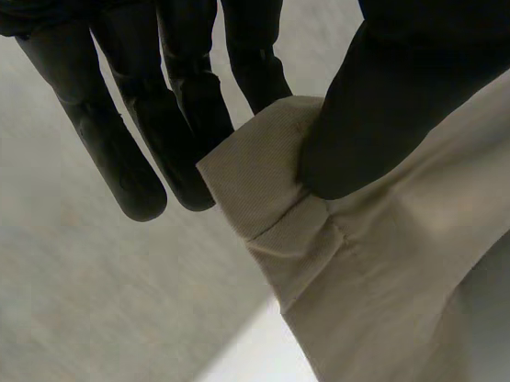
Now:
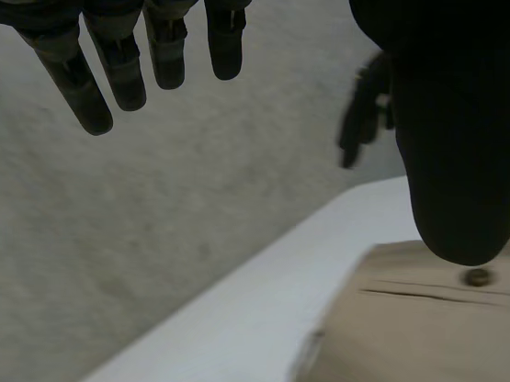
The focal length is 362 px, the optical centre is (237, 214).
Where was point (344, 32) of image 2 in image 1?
out of view
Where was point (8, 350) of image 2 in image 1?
[216, 286]
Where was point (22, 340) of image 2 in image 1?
[223, 278]
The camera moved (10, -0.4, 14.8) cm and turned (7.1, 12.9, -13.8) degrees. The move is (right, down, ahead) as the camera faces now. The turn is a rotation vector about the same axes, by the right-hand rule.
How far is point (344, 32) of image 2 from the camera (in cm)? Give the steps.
Same point in image 1: out of view, so can't triangulate
Depth by eye ≈ 100.1 cm
